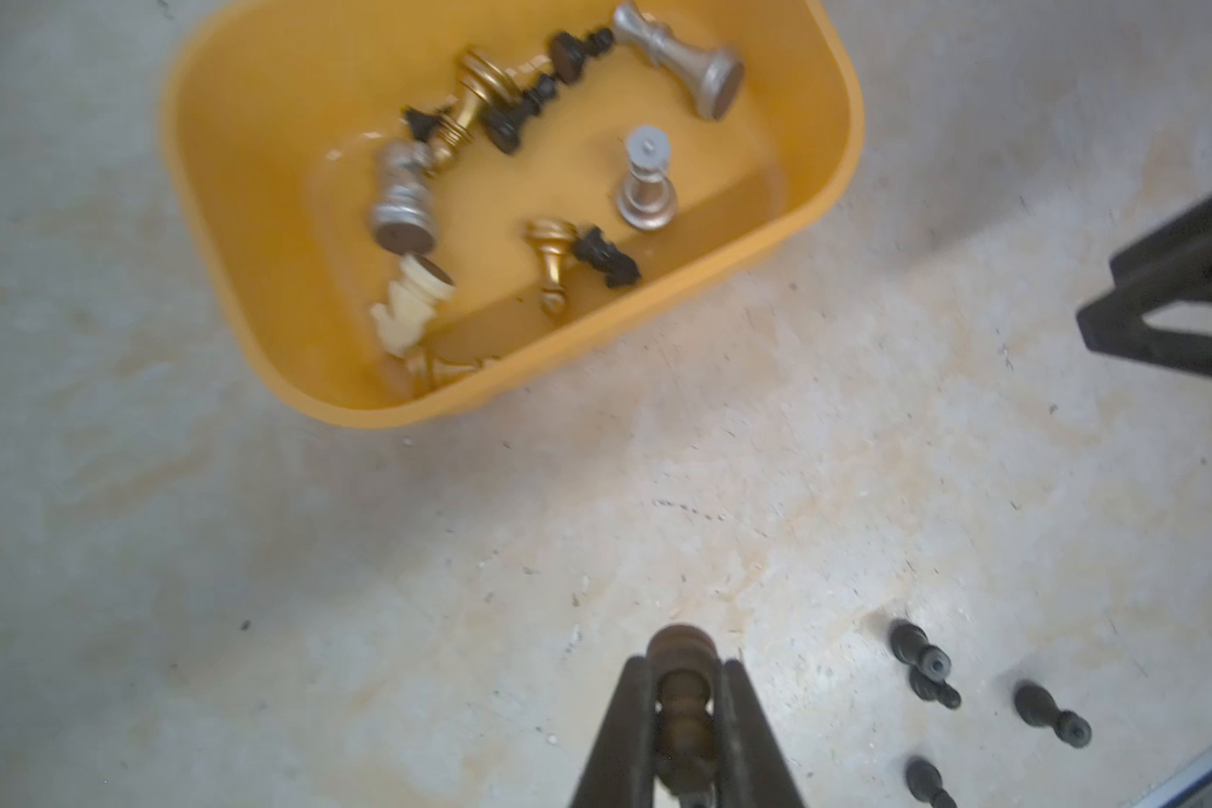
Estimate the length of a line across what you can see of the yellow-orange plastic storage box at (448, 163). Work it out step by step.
Physical size ≈ 24.1 cm
Opposite edges: (208, 266), (820, 6)
Size in the image = √((820 − 208)² + (266 − 6)²) = 665 px
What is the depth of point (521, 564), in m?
0.219
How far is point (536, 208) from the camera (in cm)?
23.7
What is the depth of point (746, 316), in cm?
24.0
